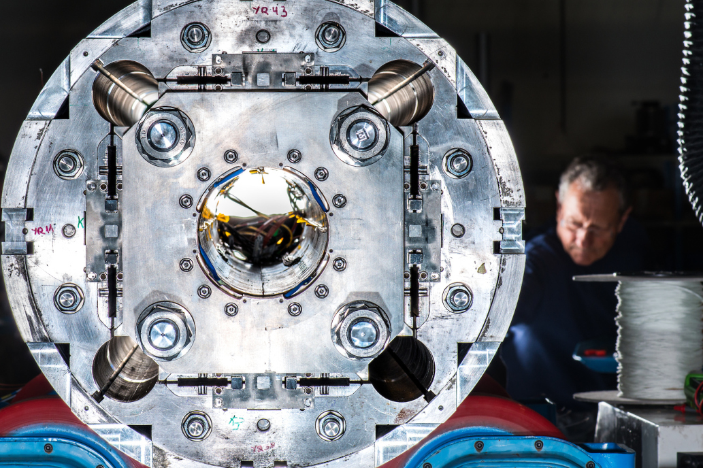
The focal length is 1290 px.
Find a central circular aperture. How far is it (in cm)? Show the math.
Position in the image: (263, 231)
Edge pixels: (204, 262), (322, 198)
Size in the image = sqrt((322 - 204)^2 + (262 - 198)^2) = 134 px
Real size ≈ 17.9 cm
Depth = focal length * real size / size in the image = 1290 * 17.9 / 134 = 172.3 cm
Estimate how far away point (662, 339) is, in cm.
194.8
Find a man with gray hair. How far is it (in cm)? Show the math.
Position in the image: (564, 296)
Edge pixels: (538, 396), (609, 162)
Size in the image = sqrt((609 - 538)^2 + (396 - 162)^2) = 245 px
Real size ≈ 52.2 cm
Depth = focal length * real size / size in the image = 1290 * 52.2 / 245 = 274.8 cm
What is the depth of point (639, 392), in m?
1.97
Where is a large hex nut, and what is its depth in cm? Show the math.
Position in the image: (359, 136)
Edge pixels: (346, 109), (372, 163)
Size in the image = sqrt((372 - 346)^2 + (163 - 109)^2) = 60 px
Real size ≈ 7.3 cm
Depth = focal length * real size / size in the image = 1290 * 7.3 / 60 = 156.9 cm
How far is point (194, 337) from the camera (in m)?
1.57
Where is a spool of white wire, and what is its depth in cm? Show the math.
Position in the image: (658, 336)
Edge pixels: (649, 400), (667, 278)
Size in the image = sqrt((667 - 649)^2 + (400 - 278)^2) = 123 px
Real size ≈ 18.6 cm
Depth = focal length * real size / size in the image = 1290 * 18.6 / 123 = 195.1 cm
